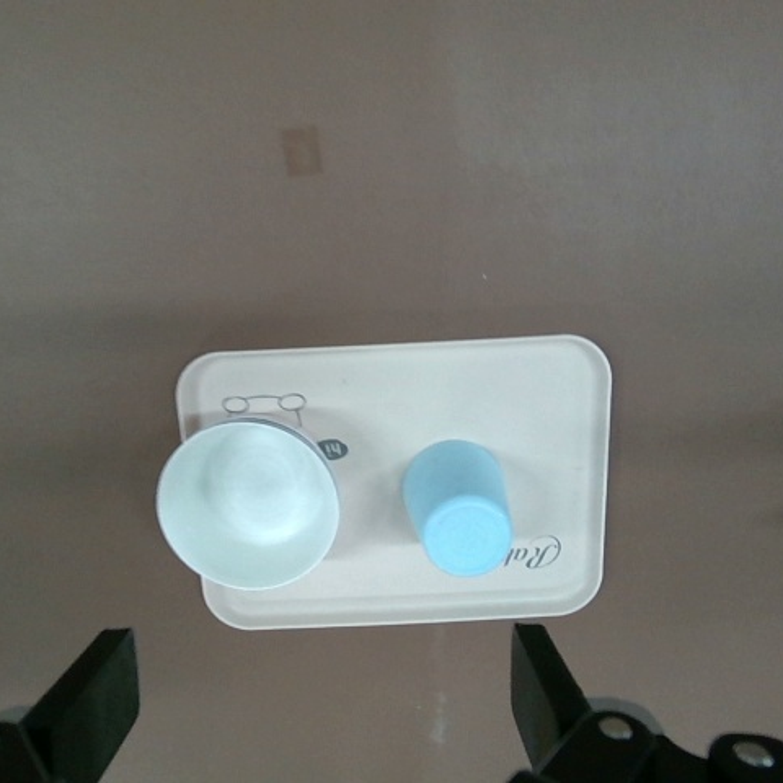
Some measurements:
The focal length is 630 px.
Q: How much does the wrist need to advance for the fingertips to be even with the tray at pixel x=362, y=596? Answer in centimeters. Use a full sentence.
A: For the fingertips to be even with the tray at pixel x=362, y=596, the arm must advance 32.2cm.
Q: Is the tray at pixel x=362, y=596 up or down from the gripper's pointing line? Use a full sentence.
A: For pointing at the tray at pixel x=362, y=596, the required vertical shift in the gripper's own frame is down.
